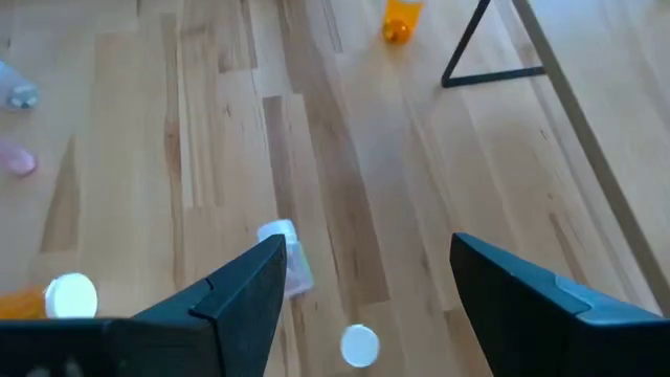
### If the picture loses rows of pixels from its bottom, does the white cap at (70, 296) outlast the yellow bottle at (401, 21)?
no

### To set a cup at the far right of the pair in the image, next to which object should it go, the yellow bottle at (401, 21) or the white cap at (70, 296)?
the yellow bottle

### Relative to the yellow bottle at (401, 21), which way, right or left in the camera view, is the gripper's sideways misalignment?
left

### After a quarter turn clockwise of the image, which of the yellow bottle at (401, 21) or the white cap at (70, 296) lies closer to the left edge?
the white cap

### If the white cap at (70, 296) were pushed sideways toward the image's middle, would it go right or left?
right

